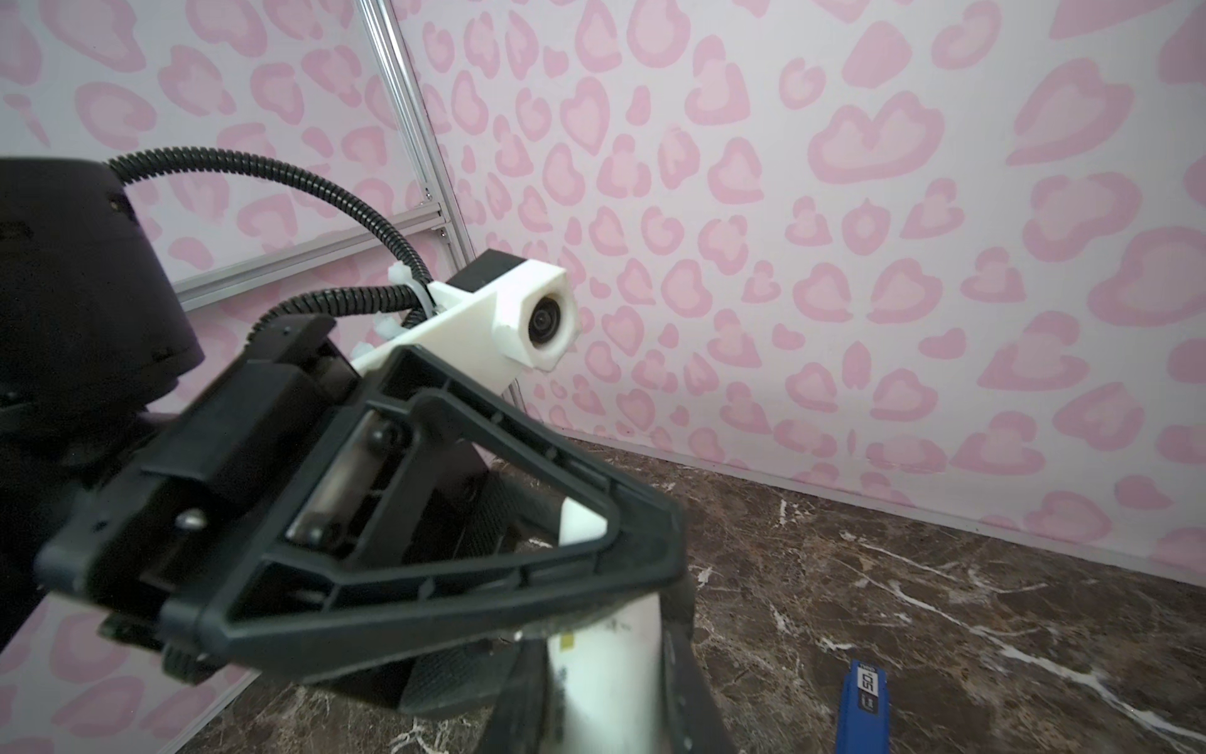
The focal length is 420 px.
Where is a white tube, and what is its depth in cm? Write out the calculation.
Position in the image: (605, 715)
Endpoints: (551, 673), (661, 673)
Size in the image = 661 − 551 = 110 px
Real size ≈ 2.1 cm
Depth = focal length × real size / size in the image = 420 × 2.1 / 110 = 8.0 cm
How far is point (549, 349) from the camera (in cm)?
17.6
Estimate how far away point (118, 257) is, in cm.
11.7
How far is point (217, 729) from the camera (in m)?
0.453
